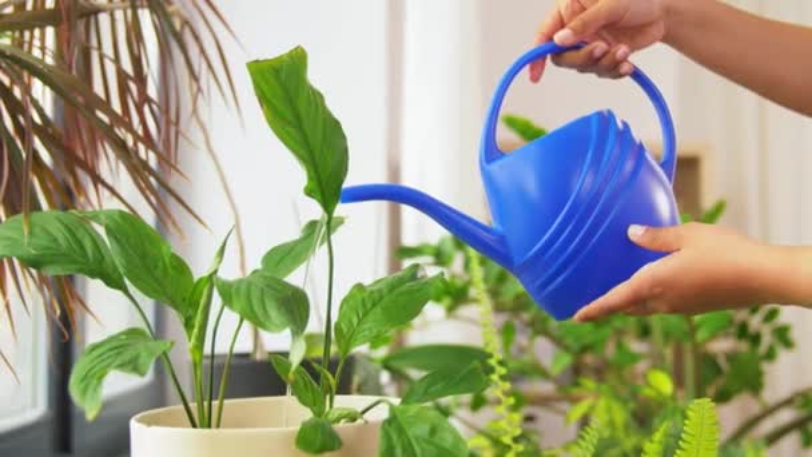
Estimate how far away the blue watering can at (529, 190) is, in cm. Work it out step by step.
Endpoints: (342, 201), (672, 121)
Actual size ≈ 24.6 cm
Size in the image = √((672 - 342)² + (201 - 121)²) = 340 px
Focal length ≈ 1020 px
Depth = focal length × actual size / size in the image = 1020 × 24.6 / 340 = 73.8 cm
